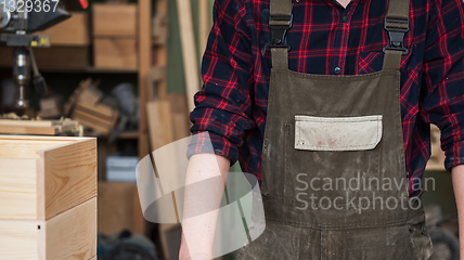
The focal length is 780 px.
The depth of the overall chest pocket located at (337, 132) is 149 cm.
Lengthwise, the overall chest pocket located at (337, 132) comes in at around 16 cm.
